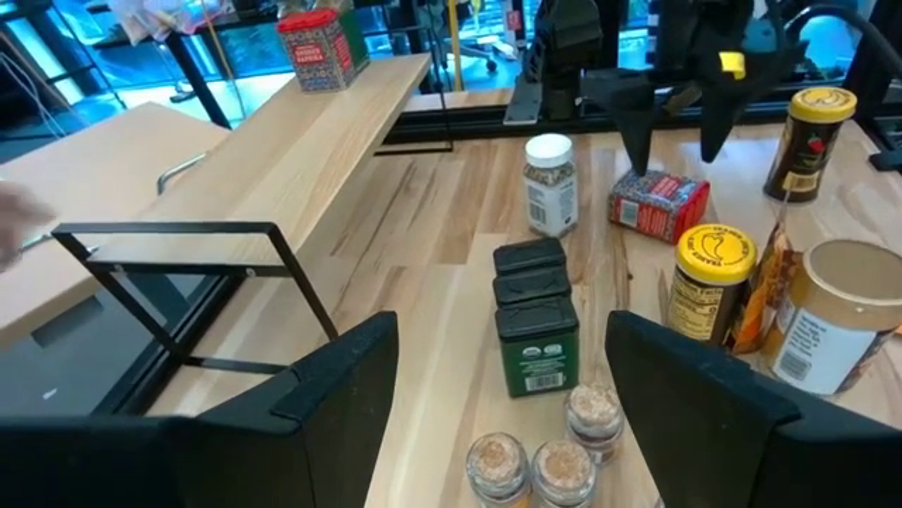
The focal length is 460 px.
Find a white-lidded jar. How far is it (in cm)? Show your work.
Pixel: (550, 171)
Edges: (524, 187), (576, 183)
Apparent span = sqrt((576 - 524)**2 + (187 - 183)**2) = 52 px
Real span ~ 5.3 cm
Distance from the camera = focal length * real span / apparent span = 460 * 5.3 / 52 = 46.9 cm
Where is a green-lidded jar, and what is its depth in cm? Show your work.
Pixel: (537, 323)
Edges: (502, 352), (579, 339)
Apparent span = sqrt((579 - 502)**2 + (352 - 339)**2) = 78 px
Real span ~ 5.5 cm
Distance from the camera = focal length * real span / apparent span = 460 * 5.5 / 78 = 32.4 cm
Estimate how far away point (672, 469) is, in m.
0.079
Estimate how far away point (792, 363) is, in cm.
31.2
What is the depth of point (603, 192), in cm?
55.4
